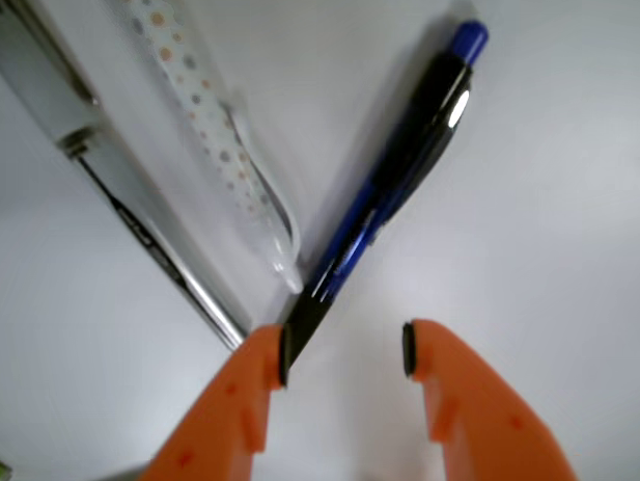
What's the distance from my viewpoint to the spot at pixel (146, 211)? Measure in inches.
3.9 in
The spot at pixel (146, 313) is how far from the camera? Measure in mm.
126 mm
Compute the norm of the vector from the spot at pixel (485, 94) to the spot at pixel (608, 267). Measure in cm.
7.3 cm
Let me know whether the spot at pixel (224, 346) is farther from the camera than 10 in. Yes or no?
No
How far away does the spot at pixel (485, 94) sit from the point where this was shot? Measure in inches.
3.5 in
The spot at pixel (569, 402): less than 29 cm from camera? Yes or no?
Yes
